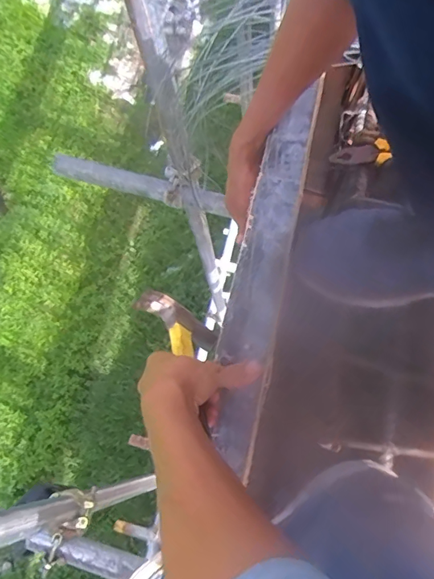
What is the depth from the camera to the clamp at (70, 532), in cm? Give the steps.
Opposite edges: (54, 491), (45, 575)
Actual span parallel to the image plane ≈ 15.3 cm
Span in the image = √((54 - 45)² + (575 - 491)²) = 84 px
Focal length ≈ 450 px
Depth = focal length · actual span / span in the image = 450 · 15.3 / 84 = 82.0 cm
